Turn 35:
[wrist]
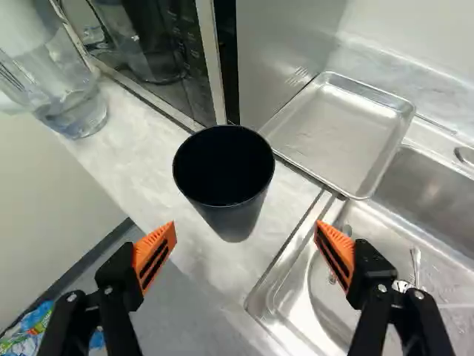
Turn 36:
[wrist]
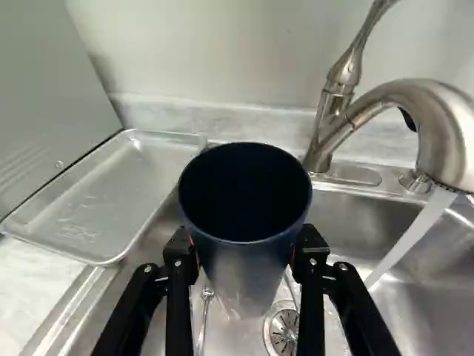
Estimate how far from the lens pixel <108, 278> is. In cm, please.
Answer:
About 22.7 cm
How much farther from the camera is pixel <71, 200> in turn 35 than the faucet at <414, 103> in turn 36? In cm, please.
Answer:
57.8 cm
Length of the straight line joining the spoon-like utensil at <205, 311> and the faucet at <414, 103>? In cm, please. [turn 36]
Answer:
About 46.6 cm
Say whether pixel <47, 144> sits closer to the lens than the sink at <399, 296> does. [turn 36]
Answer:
Yes
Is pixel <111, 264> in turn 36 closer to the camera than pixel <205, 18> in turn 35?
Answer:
No
